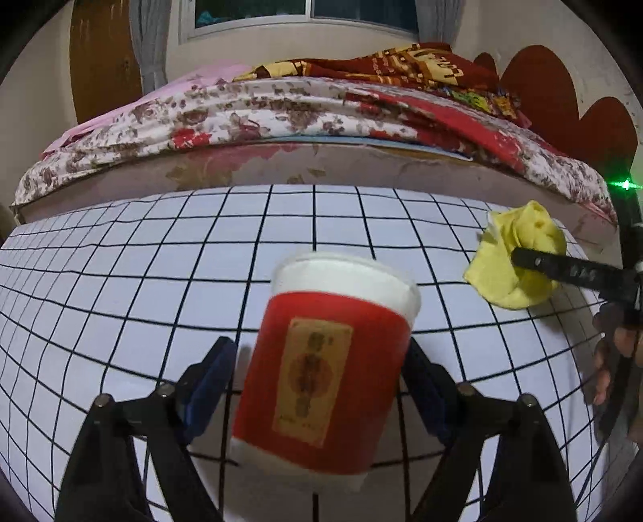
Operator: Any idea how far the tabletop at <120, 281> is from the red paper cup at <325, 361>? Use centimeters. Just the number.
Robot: 18.7
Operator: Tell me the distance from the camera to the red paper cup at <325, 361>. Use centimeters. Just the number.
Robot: 7.1
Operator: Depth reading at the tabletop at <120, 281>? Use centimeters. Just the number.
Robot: 15.8
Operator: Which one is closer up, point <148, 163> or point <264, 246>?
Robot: point <264, 246>
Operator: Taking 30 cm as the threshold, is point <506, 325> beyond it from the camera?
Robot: No
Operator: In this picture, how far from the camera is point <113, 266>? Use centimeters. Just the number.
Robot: 16.9
